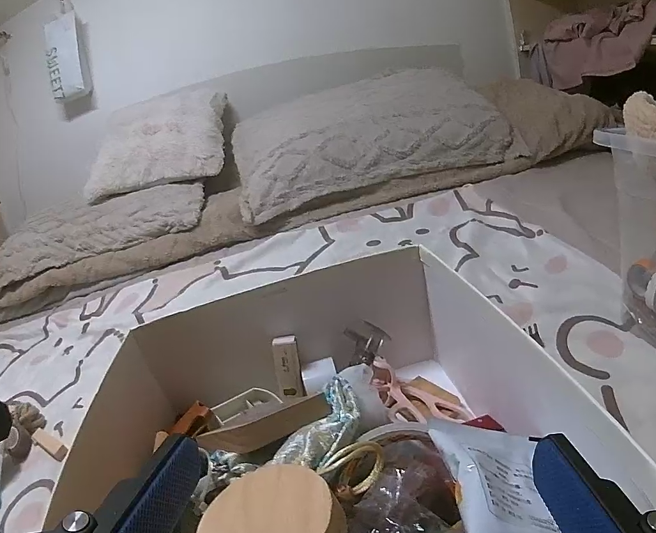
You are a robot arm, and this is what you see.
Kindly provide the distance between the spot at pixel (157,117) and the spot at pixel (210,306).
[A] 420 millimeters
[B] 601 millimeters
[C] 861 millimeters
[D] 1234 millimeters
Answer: [C] 861 millimeters
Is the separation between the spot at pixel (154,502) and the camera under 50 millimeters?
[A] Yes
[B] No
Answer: [B] No
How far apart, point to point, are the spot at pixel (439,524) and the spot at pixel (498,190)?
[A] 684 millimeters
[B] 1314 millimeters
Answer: [A] 684 millimeters
